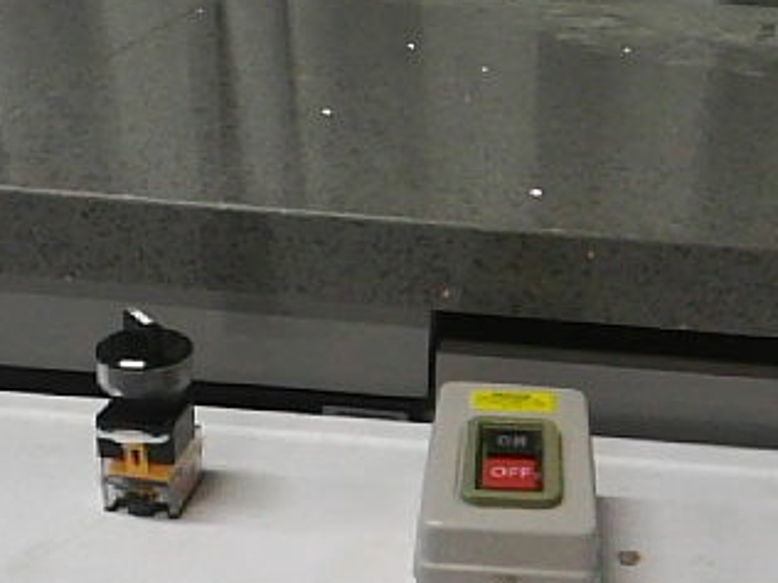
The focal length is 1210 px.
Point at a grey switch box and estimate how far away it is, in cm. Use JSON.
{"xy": [508, 522], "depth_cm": 37.8}
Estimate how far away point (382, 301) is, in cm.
50.3
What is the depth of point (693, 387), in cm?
52.2
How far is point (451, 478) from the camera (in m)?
0.400
